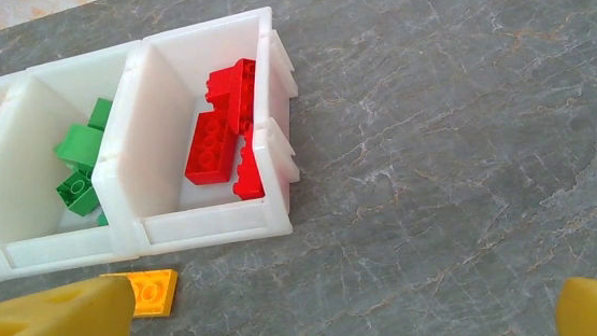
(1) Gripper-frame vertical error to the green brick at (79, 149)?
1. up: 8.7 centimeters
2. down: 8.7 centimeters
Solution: 2
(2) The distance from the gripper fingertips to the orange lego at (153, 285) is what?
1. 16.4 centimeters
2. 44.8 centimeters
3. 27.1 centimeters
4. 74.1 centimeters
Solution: 3
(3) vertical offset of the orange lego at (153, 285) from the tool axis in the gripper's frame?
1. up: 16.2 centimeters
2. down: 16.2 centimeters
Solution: 2
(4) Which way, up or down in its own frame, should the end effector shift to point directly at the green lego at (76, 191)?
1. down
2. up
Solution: 1
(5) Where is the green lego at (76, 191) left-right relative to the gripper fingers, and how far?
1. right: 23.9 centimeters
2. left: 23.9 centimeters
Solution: 2
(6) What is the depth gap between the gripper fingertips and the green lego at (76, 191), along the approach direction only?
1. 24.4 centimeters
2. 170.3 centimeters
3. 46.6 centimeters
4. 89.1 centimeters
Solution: 1
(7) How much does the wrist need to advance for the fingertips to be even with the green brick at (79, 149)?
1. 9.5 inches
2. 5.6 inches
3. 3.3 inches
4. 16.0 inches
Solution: 1
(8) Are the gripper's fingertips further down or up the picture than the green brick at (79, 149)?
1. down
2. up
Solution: 1
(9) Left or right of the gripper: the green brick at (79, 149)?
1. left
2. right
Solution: 1
